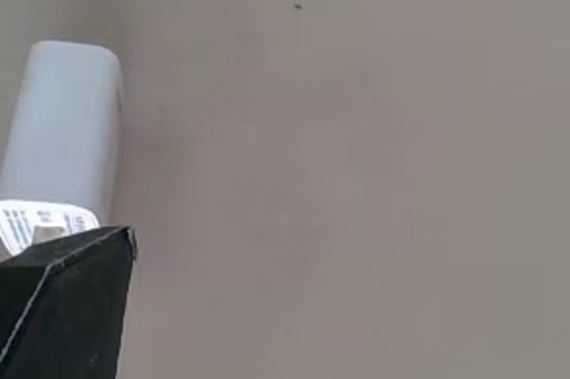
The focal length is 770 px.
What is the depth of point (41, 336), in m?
0.071
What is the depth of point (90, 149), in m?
0.187
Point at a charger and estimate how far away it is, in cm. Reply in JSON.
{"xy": [59, 145], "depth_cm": 18.4}
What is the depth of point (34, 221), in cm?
18.2
